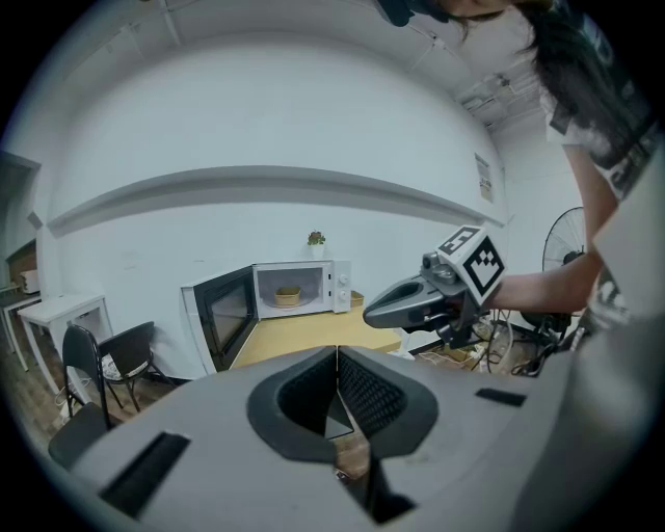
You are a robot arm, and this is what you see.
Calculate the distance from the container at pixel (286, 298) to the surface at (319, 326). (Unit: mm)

about 199 millimetres

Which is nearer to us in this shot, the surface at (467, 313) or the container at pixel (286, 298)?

the surface at (467, 313)

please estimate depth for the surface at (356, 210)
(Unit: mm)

about 1049 millimetres

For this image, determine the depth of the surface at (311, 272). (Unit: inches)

about 34.5 inches

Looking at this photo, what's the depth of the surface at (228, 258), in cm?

about 85.4 centimetres

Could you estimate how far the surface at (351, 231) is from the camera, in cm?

about 105.6 centimetres

